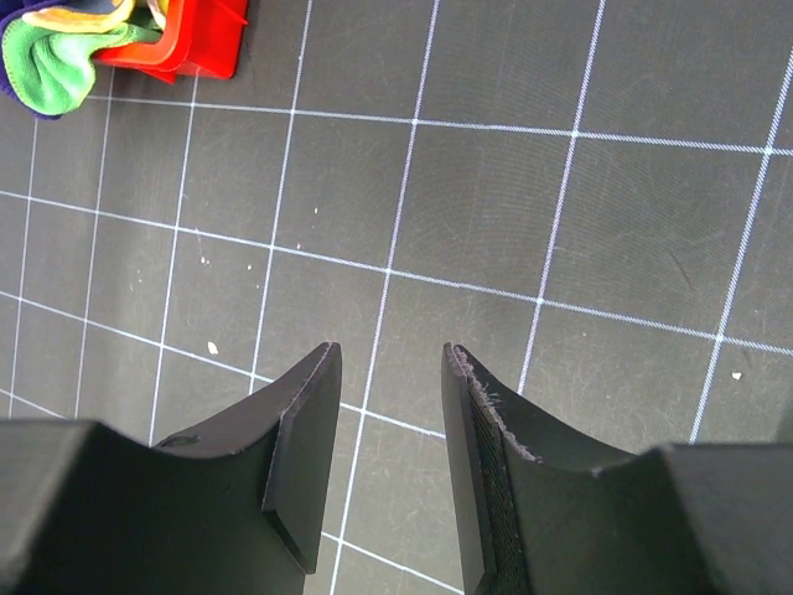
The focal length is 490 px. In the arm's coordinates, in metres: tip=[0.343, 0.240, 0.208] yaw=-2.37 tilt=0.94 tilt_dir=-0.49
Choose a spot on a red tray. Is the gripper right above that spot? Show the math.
Red tray: at (202, 36)
Going straight down, the gripper lands at: (504, 325)
Offset right in the picture ≈ -0.208 m
Offset up in the picture ≈ 0.208 m
Picture right, in the arm's axes = (cos(yaw), sin(yaw)) = (cos(-2.37), sin(-2.37)) = (-0.717, -0.697)
Picture up, in the arm's axes = (-sin(yaw), cos(yaw)) = (0.697, -0.717)
Move = offset right × picture right + offset up × picture up = -0.208 × (-0.717, -0.697) + 0.208 × (0.697, -0.717) = (0.294, -0.004) m
New position = tip + move = (0.343, 0.240) + (0.294, -0.004) = (0.637, 0.236) m
Distance to move = √(0.294² + (-0.004)²) = 0.294 m
Lined up (within 0.02 m)? 0.294 ≥ 0.02, so no
